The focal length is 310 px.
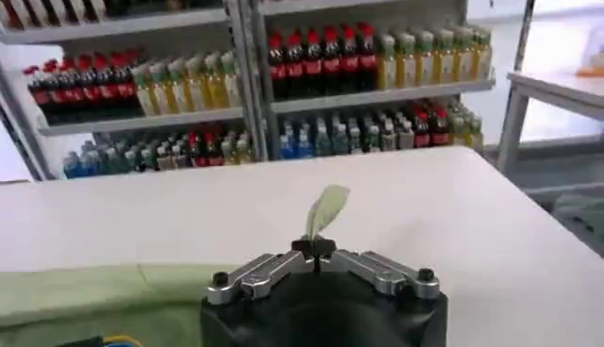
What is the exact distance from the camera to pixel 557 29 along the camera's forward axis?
1.72m

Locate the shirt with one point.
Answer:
(327, 207)

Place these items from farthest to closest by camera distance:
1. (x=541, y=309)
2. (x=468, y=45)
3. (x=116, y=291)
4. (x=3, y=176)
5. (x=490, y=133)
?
(x=3, y=176) → (x=490, y=133) → (x=468, y=45) → (x=116, y=291) → (x=541, y=309)

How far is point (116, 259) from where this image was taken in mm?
386

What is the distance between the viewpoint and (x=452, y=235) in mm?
368

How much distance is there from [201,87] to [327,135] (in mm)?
547

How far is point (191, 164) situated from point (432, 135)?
3.433ft

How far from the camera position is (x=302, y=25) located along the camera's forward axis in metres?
1.38

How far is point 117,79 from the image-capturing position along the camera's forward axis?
1.23 metres

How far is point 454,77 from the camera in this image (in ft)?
3.97

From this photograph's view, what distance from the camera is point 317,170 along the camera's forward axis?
1.812 feet

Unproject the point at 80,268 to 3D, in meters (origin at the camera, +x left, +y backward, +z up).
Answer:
(0.269, -0.370, -0.106)

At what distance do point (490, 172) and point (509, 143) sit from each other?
0.79 metres

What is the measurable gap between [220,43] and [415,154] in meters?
1.19

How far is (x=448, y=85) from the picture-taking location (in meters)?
1.20

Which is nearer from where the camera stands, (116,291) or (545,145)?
(116,291)

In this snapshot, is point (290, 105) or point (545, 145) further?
point (545, 145)

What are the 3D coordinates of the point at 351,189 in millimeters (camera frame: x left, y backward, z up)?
(-71, -485, -14)
